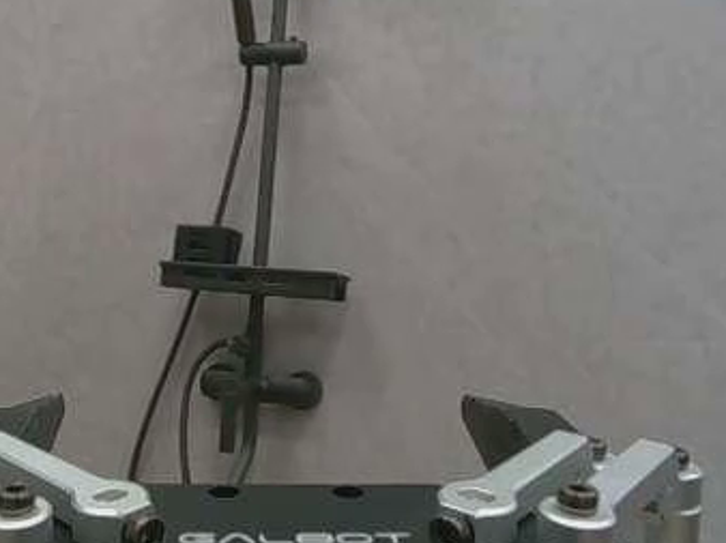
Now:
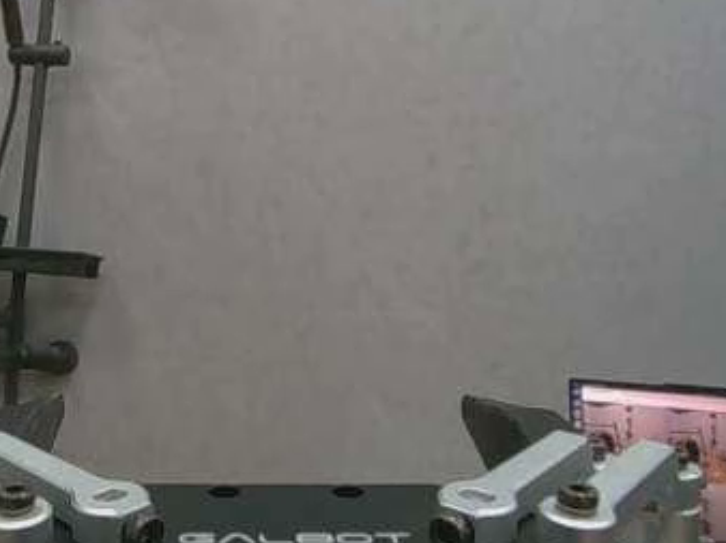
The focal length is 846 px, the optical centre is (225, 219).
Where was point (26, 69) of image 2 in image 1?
[259, 70]
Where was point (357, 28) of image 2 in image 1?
[654, 0]
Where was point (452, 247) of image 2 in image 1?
out of view
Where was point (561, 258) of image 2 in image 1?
out of view
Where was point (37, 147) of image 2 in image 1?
[275, 154]
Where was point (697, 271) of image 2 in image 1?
out of view
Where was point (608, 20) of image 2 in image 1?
out of view
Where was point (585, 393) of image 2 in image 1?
out of view
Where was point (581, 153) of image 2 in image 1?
out of view
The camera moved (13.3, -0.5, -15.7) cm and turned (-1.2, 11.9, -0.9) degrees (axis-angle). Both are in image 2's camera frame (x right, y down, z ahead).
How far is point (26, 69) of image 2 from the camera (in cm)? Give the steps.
Same point in image 1: (259, 70)
Lens distortion: small
Without the rotation = (259, 70) rotated by (1.2, -11.9, 0.9) degrees = (84, 49)
Parallax in x = 84 - 26 = 58 px
Pixels from centre = 84 - 225 = -141 px
Depth = (focal length * move right - pixels from centre * move ahead) / parallax = (846 * 13.3 - (-141) * (-15.7)) / 58 = (11251.8 - 2213.7) / 58 = 9038.1 / 58 = 155.8 cm
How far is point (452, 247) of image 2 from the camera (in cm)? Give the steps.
Same point in image 1: out of view, so can't triangulate
Depth: about 140.2 cm
